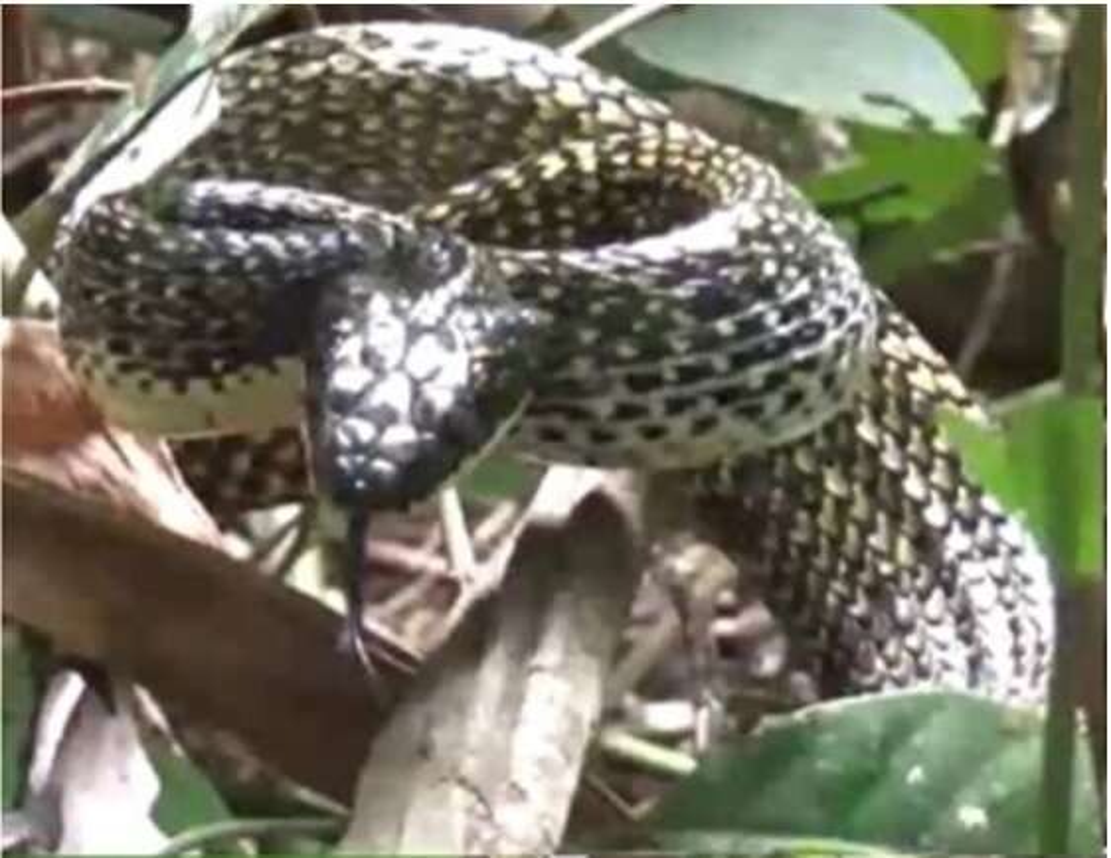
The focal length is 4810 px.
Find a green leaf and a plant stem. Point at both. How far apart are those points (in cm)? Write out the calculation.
Green leaf: pixel (1044, 473), depth ≈ 79.6 cm
Plant stem: pixel (1076, 386), depth ≈ 81.4 cm
Difference in the image plane ≈ 1.6 cm
Depth difference = 81.4 − 79.6 = 1.8 cm
Total distance = √(difference in the image plane² + depth difference²) = √(1.6² + 1.8²) = 2.4 cm
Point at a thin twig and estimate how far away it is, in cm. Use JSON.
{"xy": [989, 311], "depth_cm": 131.1}
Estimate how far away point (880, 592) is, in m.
1.173
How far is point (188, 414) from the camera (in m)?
0.990
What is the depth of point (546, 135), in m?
1.154
